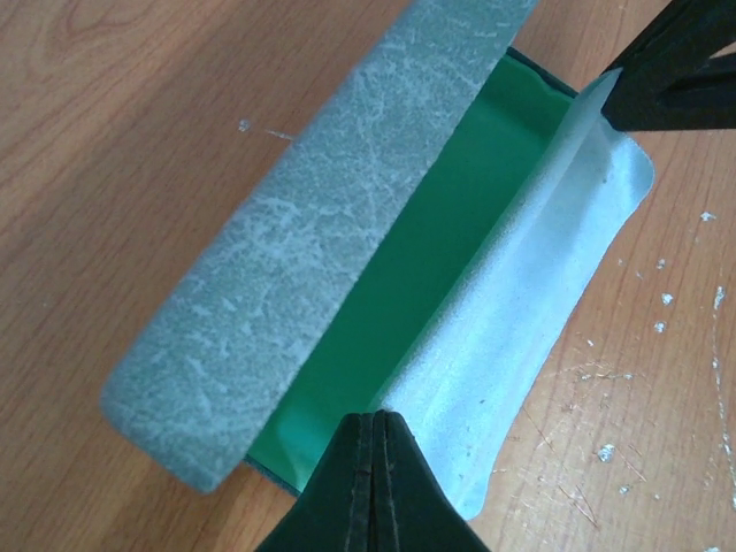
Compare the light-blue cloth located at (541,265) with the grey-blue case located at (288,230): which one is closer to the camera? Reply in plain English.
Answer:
The grey-blue case.
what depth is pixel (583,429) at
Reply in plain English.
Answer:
I'd say 147 mm.
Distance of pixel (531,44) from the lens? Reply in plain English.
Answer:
The depth is 188 mm.
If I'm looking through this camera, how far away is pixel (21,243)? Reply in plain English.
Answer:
I'd estimate 125 mm.
